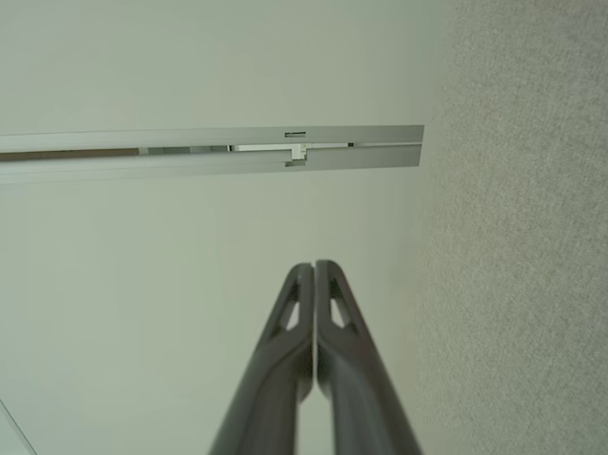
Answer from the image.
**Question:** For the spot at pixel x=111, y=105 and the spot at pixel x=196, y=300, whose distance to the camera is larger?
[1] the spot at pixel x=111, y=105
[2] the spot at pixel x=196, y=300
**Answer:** 2

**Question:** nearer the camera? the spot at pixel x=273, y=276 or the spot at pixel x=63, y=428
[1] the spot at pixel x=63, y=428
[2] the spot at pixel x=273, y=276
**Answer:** 2

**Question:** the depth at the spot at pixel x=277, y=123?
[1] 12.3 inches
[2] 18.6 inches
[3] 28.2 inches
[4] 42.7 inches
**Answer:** 3

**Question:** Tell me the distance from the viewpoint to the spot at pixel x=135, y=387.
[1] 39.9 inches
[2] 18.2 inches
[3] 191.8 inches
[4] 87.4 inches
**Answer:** 1

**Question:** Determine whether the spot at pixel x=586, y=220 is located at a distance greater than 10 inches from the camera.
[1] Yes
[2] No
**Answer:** 2

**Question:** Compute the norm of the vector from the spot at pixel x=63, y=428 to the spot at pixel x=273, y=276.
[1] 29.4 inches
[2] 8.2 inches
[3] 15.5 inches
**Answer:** 1

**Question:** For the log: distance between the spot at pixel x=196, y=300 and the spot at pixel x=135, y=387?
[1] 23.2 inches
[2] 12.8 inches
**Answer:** 2

